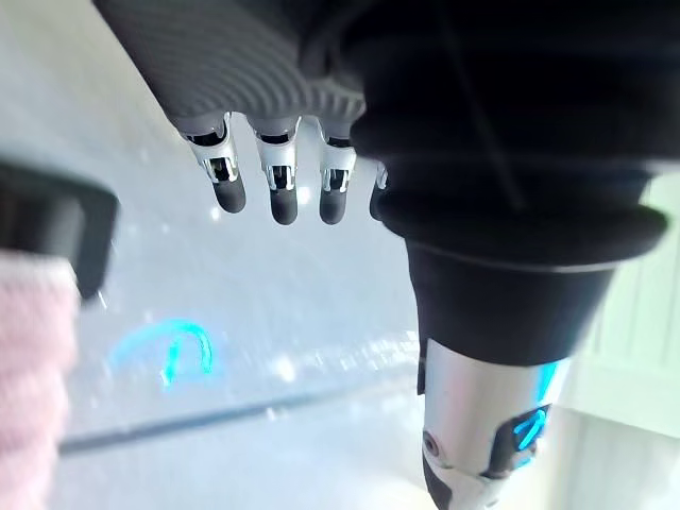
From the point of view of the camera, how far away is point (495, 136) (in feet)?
0.154

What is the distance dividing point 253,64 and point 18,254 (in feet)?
0.234

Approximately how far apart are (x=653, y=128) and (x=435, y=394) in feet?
0.193

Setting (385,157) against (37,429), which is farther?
(37,429)

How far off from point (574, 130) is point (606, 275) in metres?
0.028

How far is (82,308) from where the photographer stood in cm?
11.3

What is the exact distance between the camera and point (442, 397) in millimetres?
69

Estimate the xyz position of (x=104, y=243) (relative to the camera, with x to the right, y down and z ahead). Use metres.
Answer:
(-0.088, -0.008, 0.116)

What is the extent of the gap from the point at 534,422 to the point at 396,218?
4.9 cm

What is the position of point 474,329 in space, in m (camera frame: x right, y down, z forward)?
(0.024, 0.012, 0.061)

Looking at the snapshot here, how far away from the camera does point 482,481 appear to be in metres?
0.069

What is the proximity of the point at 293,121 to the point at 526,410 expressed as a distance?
91 millimetres

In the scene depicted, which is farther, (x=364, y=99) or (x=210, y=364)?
(x=210, y=364)

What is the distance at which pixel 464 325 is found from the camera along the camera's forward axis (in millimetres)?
61

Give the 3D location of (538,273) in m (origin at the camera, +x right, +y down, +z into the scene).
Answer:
(0.031, 0.001, 0.052)

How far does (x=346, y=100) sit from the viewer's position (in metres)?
0.074

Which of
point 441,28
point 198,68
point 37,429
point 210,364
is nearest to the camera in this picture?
point 441,28

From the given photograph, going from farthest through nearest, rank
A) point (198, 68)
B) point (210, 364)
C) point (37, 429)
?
point (210, 364) → point (37, 429) → point (198, 68)

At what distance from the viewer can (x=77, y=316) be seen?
0.365ft

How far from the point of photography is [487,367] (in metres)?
0.062

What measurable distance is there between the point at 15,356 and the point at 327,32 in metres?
0.102

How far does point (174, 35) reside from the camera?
0.060 m

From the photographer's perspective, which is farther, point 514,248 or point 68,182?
point 68,182
